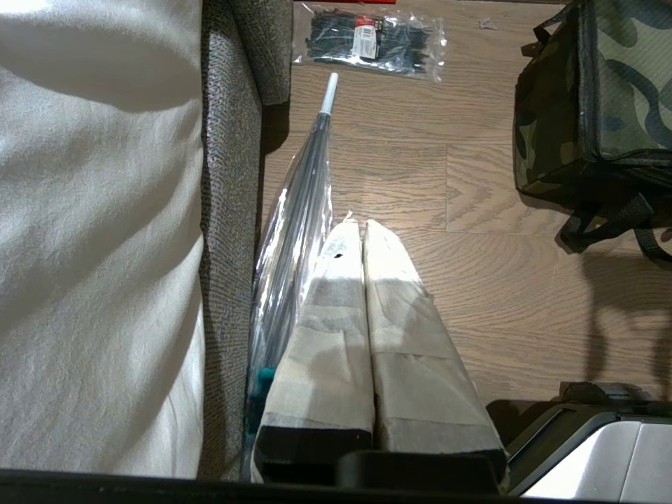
Operator: Between the point at column 633, row 51 and the point at column 544, row 235, what's closest to the camera?
(A) the point at column 633, row 51
(B) the point at column 544, row 235
Robot: A
Operator: How far from the point at column 544, row 235 is the point at column 343, row 95?
(A) 35.4 centimetres
(B) 23.2 centimetres
(C) 15.2 centimetres
Robot: A
Operator: What's the distance to the point at column 640, row 254 from the camera position?
(A) 66.0 centimetres
(B) 95.9 centimetres
Robot: A
